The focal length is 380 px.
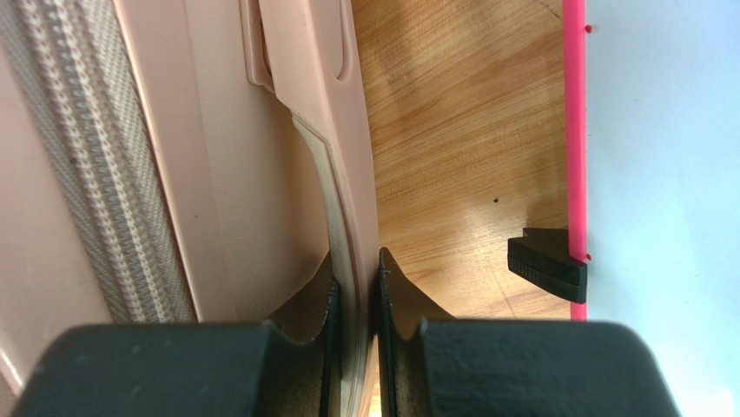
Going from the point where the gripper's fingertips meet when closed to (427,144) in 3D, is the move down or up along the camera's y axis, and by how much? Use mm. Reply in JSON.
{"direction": "up", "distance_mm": 44}

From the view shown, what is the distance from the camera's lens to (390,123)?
0.539 ft

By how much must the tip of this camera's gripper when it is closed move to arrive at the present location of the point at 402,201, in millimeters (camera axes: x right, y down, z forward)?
(18, -20, 28)

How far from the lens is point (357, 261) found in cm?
10.5

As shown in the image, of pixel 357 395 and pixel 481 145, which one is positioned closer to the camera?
pixel 357 395

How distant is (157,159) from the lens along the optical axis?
0.085 meters

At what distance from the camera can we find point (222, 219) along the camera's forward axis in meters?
0.105

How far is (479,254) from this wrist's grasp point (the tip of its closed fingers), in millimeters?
55

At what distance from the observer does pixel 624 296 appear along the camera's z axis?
11.0cm

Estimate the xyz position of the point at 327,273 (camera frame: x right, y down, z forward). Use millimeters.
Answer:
(-11, 20, 110)

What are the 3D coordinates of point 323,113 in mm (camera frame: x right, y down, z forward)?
(-10, -23, 92)

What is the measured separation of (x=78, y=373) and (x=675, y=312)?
0.423 ft

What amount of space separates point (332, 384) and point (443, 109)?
0.365ft

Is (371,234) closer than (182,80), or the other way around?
(182,80)

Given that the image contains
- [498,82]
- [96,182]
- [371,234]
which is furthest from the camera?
[498,82]

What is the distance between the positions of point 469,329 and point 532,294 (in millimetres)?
146

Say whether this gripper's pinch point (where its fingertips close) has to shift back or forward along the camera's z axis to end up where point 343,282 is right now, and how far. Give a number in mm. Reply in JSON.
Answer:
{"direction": "back", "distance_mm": 43}

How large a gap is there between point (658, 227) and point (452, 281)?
9.6 cm

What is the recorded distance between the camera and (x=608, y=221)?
0.107m

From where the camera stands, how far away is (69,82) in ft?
0.240

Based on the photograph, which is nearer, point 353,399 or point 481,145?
point 353,399

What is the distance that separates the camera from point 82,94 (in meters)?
0.074

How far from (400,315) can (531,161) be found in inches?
3.67

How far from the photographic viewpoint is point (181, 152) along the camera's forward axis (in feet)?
0.295

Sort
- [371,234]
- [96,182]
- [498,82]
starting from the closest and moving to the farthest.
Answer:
[96,182], [371,234], [498,82]

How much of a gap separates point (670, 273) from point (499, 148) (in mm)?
68

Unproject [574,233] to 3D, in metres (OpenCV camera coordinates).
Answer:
(0.065, 0.008, 0.115)
